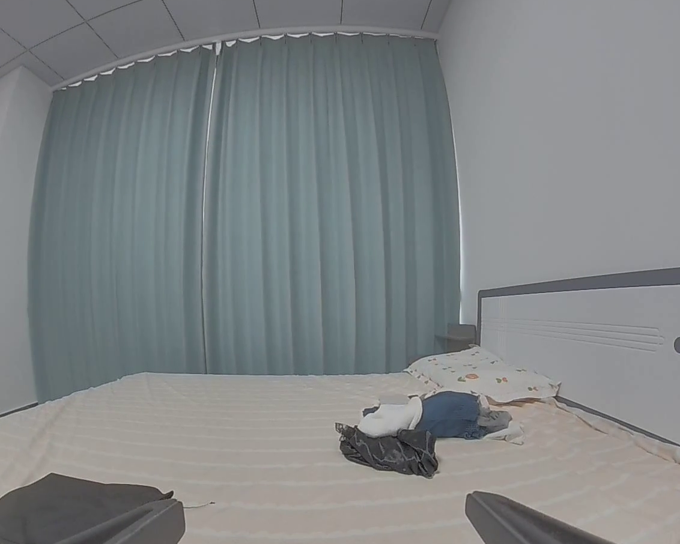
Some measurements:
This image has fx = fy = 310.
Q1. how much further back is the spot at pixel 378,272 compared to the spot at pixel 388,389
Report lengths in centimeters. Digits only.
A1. 78

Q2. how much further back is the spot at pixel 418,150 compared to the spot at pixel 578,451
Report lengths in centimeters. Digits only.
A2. 156

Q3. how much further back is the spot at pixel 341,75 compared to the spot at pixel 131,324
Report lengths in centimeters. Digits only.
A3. 31

